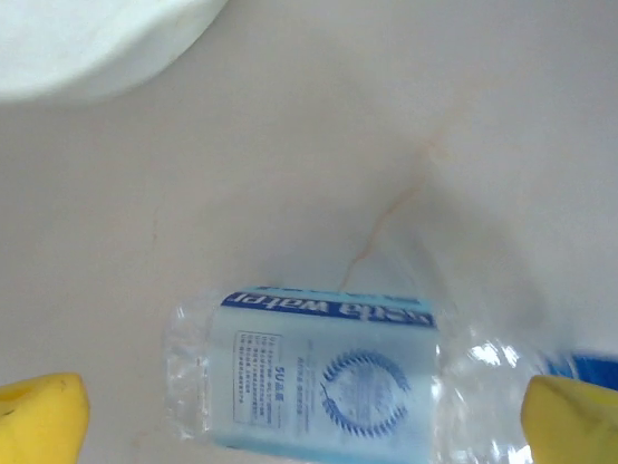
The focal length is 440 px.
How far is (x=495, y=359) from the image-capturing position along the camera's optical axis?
183 mm

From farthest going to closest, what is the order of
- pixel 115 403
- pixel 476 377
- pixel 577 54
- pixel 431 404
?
pixel 115 403 > pixel 476 377 > pixel 577 54 > pixel 431 404

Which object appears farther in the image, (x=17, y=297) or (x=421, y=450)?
(x=17, y=297)

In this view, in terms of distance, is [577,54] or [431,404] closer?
[431,404]

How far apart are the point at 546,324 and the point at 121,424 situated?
21.7cm

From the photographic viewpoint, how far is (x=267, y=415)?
0.486 ft

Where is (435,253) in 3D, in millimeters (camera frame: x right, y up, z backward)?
(52, -9, -182)

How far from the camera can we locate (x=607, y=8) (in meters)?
0.16

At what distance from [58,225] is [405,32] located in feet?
0.62

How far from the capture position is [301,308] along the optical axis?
151 millimetres

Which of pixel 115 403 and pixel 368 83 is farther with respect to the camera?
pixel 115 403

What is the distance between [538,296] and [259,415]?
11.8 centimetres

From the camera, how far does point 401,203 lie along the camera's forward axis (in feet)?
0.60

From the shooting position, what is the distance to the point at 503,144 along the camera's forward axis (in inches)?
6.70

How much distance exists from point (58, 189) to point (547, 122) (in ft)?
0.74

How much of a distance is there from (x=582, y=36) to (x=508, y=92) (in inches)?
1.18

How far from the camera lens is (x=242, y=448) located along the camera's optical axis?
0.15 meters

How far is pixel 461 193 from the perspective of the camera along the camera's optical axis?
17.7cm

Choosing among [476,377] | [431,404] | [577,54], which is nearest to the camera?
[431,404]

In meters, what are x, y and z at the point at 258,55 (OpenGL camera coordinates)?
(-0.022, 0.075, -0.187)

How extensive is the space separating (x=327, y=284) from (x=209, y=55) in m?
0.11

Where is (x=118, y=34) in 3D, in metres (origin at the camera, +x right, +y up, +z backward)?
(-0.071, 0.073, -0.161)

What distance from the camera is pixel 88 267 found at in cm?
22.3
